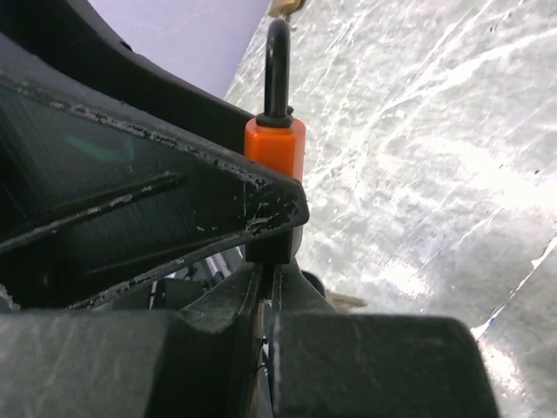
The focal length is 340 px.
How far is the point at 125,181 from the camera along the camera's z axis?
8.8 centimetres

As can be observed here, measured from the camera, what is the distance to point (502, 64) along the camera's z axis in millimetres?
227

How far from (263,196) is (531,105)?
0.663ft

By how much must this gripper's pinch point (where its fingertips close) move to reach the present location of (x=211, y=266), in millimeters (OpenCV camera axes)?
(-92, 60, 302)

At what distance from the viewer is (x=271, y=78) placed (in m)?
0.097

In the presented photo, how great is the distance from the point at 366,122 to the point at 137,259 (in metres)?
0.259

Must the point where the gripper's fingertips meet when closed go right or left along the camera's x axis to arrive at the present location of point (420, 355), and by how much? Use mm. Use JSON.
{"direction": "right", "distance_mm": 18}

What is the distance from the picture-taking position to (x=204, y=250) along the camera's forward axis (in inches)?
3.77

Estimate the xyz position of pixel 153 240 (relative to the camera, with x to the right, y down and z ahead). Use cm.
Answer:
(-3.7, 0.9, 9.5)

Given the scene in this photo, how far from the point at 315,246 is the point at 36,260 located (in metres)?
0.248

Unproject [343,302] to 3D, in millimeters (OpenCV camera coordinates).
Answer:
(47, 77, 276)

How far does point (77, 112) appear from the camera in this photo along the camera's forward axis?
0.077 meters

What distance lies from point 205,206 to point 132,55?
77 millimetres

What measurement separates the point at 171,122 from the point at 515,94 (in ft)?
0.697

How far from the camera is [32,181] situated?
8.5cm

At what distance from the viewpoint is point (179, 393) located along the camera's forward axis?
0.036m

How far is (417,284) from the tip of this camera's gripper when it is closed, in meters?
0.132

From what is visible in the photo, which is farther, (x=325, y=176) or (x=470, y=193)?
(x=325, y=176)

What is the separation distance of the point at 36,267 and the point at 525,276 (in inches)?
8.74

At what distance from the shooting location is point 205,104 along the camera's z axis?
131 millimetres

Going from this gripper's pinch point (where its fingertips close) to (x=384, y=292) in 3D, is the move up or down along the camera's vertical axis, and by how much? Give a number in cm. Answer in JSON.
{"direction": "down", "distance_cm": 4.4}

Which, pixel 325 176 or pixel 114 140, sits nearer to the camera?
pixel 114 140

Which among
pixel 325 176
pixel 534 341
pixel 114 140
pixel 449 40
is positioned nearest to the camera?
pixel 114 140

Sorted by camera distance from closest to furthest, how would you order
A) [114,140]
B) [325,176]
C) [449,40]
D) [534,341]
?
[114,140] < [534,341] < [449,40] < [325,176]

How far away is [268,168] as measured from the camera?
94 mm

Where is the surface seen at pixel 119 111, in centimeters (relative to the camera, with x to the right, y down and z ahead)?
(-3.9, -2.2, 8.0)
